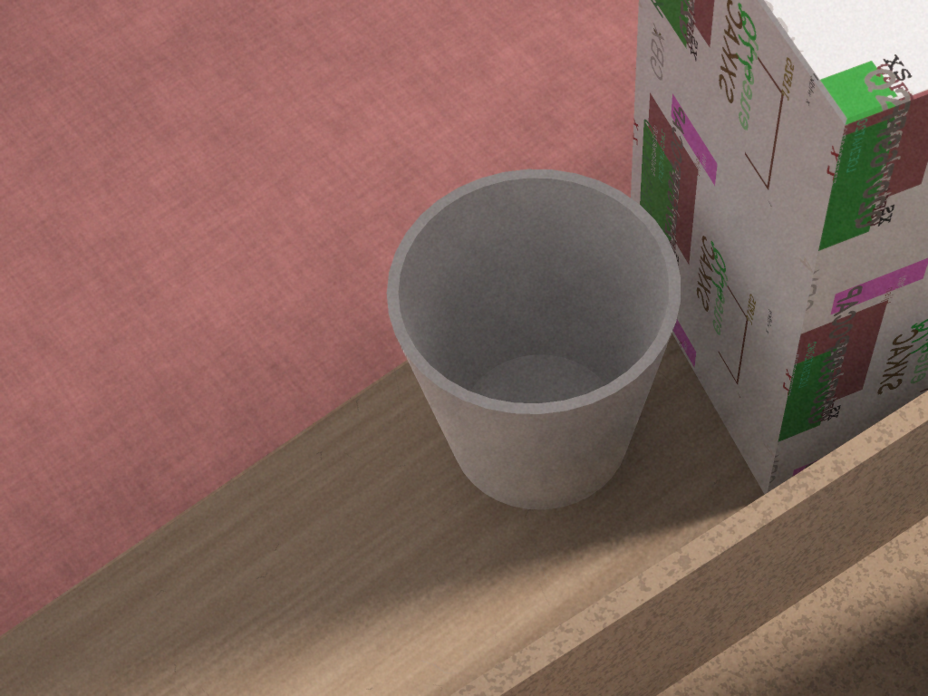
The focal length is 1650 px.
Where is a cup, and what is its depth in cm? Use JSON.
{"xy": [536, 328], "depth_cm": 48.6}
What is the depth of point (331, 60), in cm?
177.8
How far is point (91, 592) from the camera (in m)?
0.468
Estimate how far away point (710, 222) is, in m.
0.429
